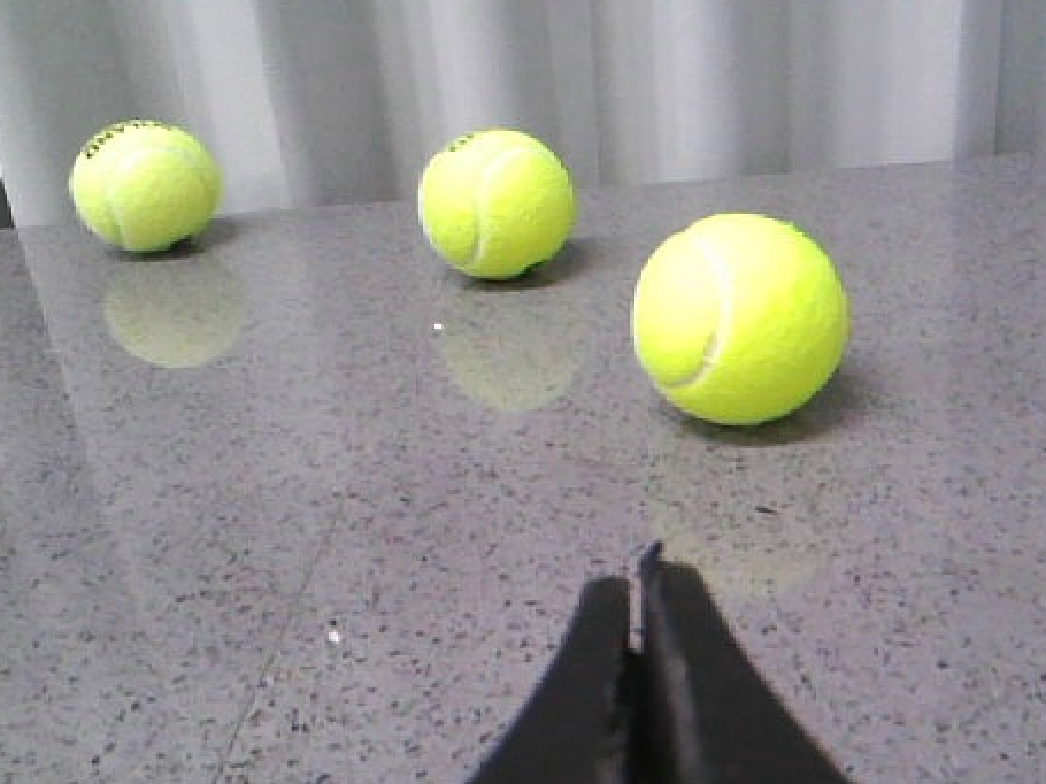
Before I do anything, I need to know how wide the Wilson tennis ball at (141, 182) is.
The Wilson tennis ball at (141, 182): about 6.6 centimeters.
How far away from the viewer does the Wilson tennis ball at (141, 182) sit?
Maybe 54.6 centimeters.
